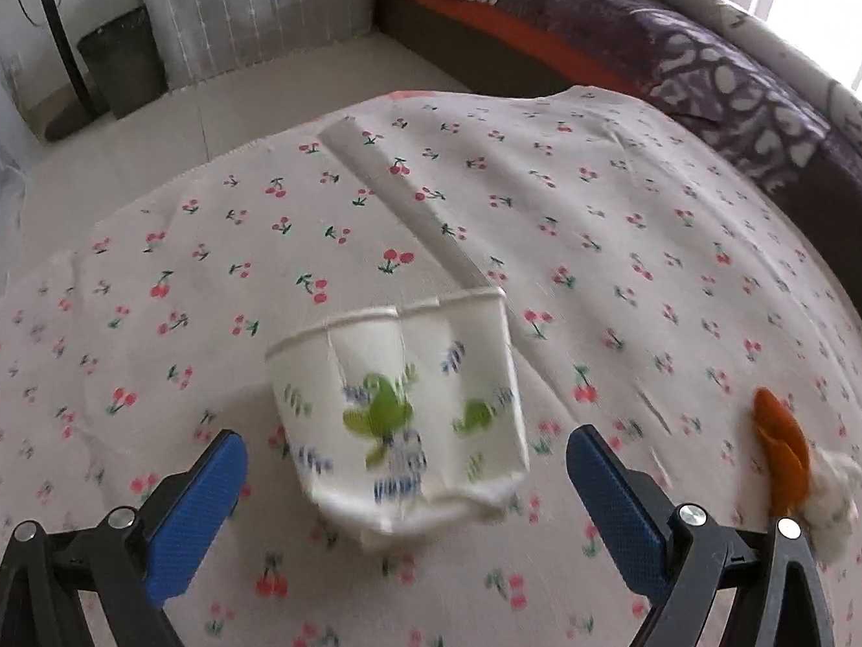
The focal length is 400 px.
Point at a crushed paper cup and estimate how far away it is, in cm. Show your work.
Position in the image: (399, 407)
Opposite edges: (290, 450), (517, 392)
Span in the image = √((517 − 290)² + (450 − 392)²) = 234 px
Physical span ≈ 7.9 cm
Distance from the camera = focal length × physical span / span in the image = 400 × 7.9 / 234 = 13.5 cm
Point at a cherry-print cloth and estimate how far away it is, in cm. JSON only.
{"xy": [661, 290], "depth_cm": 19.2}
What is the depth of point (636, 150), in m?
0.252
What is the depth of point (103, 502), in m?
0.127
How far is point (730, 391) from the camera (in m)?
0.160
